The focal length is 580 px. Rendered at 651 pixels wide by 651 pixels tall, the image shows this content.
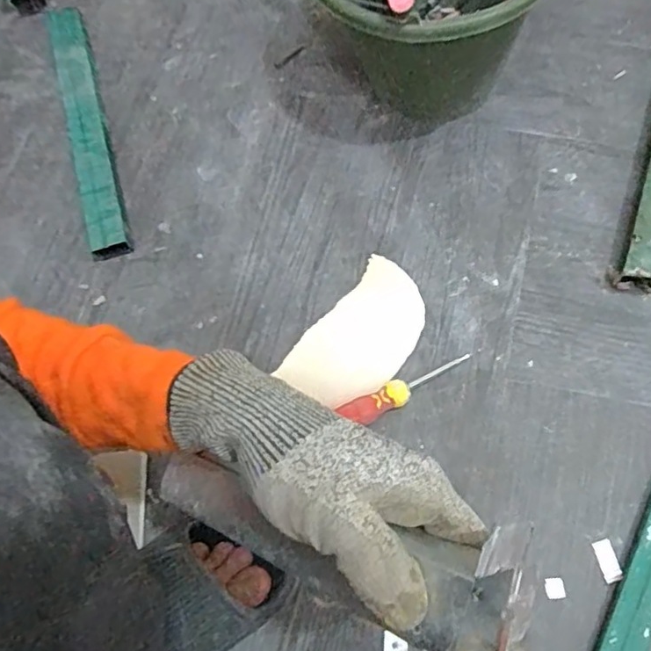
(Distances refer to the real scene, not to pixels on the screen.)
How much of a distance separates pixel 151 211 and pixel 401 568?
0.592 meters

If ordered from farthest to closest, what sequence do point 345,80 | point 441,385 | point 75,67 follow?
point 75,67, point 345,80, point 441,385

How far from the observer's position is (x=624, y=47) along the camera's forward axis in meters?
0.693

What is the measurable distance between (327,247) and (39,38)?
0.494 meters

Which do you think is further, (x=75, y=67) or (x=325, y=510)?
(x=75, y=67)

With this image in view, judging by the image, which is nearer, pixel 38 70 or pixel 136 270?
pixel 136 270

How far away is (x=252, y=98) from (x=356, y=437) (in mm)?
595

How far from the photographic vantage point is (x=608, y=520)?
0.484m

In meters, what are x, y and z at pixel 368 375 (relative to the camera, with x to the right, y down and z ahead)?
(0.047, 0.051, 0.565)

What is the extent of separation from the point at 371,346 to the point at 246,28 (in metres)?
0.485

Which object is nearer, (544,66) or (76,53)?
(544,66)

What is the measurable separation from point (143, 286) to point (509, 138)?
444mm

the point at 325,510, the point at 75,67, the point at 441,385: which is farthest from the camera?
the point at 75,67

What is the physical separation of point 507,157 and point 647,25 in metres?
0.270

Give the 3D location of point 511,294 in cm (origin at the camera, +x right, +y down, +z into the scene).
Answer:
(20.1, -3.2, 59.3)

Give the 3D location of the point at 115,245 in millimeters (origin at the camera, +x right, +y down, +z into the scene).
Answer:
(-216, -82, 701)

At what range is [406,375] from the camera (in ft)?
1.890

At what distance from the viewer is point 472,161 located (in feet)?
2.186

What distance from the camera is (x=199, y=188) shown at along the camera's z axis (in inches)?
28.77

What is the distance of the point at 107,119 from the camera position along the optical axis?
0.796 meters

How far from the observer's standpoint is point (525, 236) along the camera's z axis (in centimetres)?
61.6

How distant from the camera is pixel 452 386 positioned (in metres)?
0.569

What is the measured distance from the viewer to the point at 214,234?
703 millimetres
